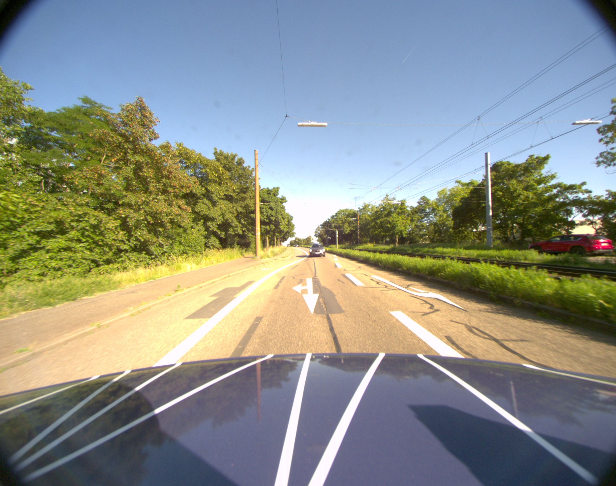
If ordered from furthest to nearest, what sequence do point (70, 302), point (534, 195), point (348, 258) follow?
1. point (534, 195)
2. point (348, 258)
3. point (70, 302)

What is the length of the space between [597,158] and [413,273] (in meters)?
21.8

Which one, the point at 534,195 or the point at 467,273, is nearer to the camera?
the point at 467,273

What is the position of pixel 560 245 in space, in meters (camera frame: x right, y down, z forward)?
(19.33, -0.02, 16.64)

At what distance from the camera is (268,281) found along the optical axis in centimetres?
1007

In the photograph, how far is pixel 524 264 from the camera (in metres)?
12.1

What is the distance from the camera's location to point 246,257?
998 inches

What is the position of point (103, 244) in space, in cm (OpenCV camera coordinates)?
(-915, -5, 961)

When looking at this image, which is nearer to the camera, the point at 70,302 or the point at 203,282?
the point at 70,302

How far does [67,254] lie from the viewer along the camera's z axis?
8055 mm

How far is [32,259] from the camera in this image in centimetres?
747

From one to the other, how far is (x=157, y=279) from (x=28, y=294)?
4322mm

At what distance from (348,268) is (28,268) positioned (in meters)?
13.0

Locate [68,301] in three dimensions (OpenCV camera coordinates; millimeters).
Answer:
(-6878, 1595, 6178)

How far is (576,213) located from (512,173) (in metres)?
7.65

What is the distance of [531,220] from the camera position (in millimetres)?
24924

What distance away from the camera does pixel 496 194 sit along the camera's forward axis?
27.1 m

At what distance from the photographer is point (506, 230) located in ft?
93.2

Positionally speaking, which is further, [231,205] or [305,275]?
[231,205]

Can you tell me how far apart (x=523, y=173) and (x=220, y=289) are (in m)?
36.1

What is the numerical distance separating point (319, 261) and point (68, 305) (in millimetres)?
14710

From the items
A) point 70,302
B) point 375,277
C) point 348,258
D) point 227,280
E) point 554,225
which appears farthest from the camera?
point 554,225

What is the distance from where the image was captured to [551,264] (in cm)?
1084
